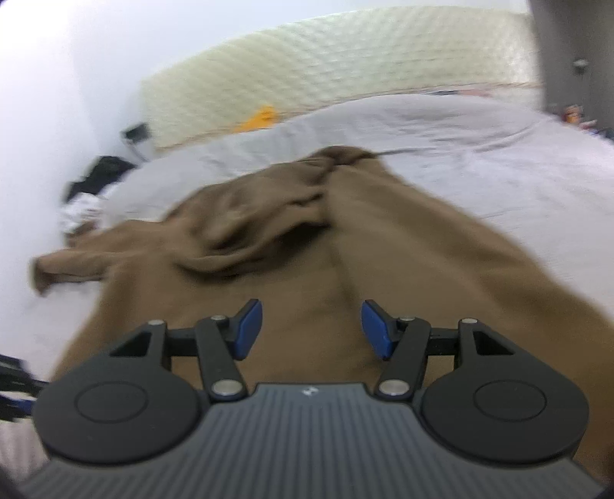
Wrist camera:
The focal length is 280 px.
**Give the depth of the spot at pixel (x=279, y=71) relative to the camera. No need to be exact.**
The camera is 0.94 meters from the spot at pixel (x=279, y=71).

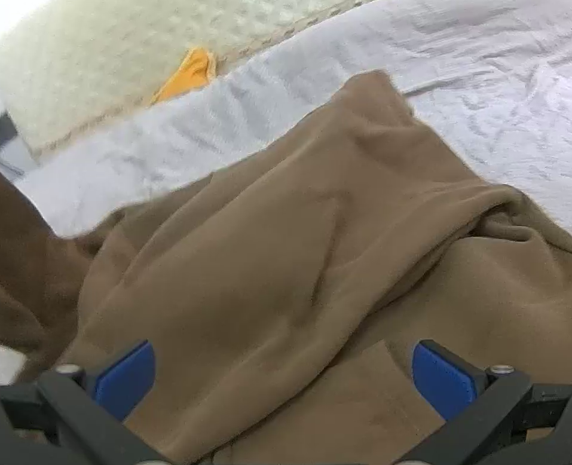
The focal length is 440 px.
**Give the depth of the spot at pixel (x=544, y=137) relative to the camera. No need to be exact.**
The camera is 0.46 meters from the spot at pixel (x=544, y=137).

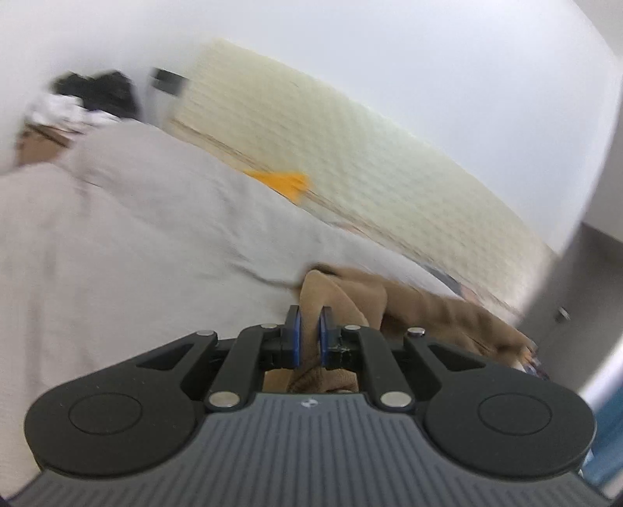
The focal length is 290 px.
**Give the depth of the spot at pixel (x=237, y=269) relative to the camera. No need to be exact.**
The camera is 0.62 meters from the spot at pixel (x=237, y=269).

